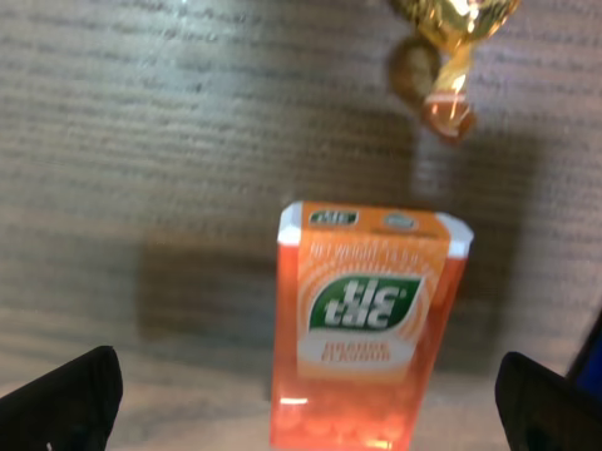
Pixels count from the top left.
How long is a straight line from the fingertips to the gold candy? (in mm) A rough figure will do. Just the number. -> 80
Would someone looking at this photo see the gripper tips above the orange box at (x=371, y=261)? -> no
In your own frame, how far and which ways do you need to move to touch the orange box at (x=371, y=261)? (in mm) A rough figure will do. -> 14 right, 33 up, 1 back
